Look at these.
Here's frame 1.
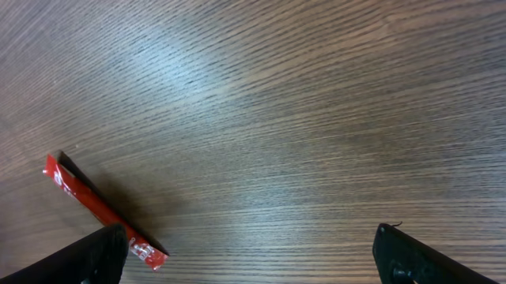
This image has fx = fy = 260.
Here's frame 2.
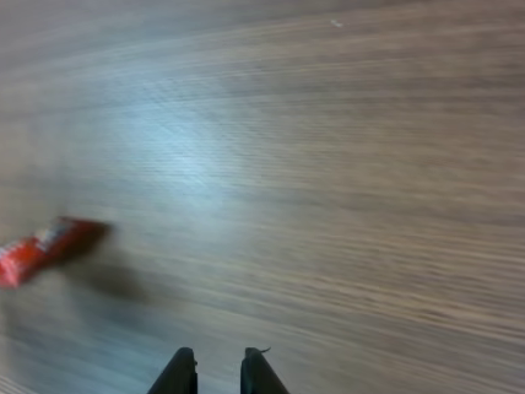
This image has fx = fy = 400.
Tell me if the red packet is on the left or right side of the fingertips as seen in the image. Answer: left
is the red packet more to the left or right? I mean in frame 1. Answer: left
